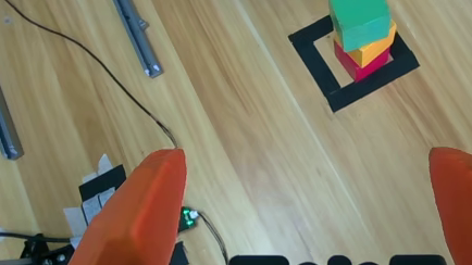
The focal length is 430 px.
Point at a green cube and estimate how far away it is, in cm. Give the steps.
Position in the image: (360, 13)
Opposite edges: (333, 23), (386, 2)
Apparent size = √((386 - 333)² + (23 - 2)²) = 57 px
Actual size ≈ 4.5 cm
Depth = focal length × actual size / apparent size = 430 × 4.5 / 57 = 33.9 cm
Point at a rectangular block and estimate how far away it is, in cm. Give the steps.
Position in the image: (364, 54)
Opposite edges: (355, 61), (395, 31)
Apparent size = √((395 - 355)² + (61 - 31)²) = 50 px
Actual size ≈ 4.5 cm
Depth = focal length × actual size / apparent size = 430 × 4.5 / 50 = 38.7 cm
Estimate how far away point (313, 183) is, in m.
0.433
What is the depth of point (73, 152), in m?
0.479
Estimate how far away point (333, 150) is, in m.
0.437
